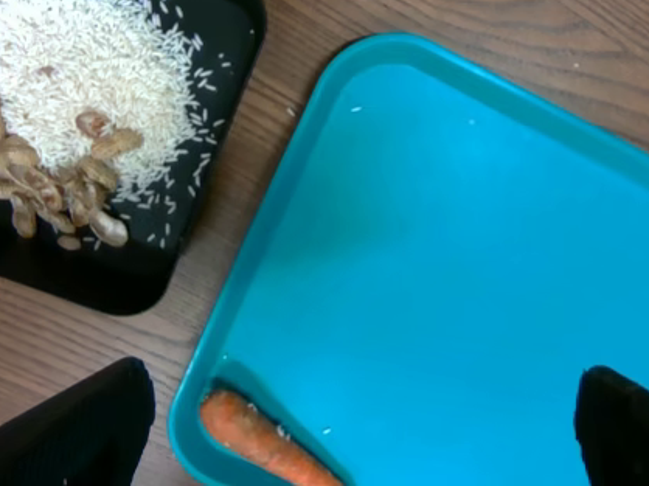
Looking at a transparency of this image from the side where it reads correctly, is the nut scraps located at (x=41, y=183) to the right or left? left
If the gripper moved left, as seen from its wrist camera, would that carry it toward the nut scraps located at (x=41, y=183)? yes
